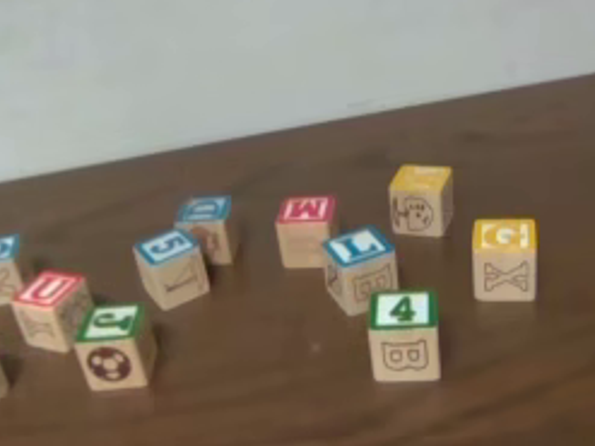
The block at [405, 314] is roughly 0.029 meters across.
For the wooden cube at [422, 182] versus the block at [405, 314], closer to the camera is the block.
The span of the wooden cube at [422, 182] from edge to edge is 0.034 meters.
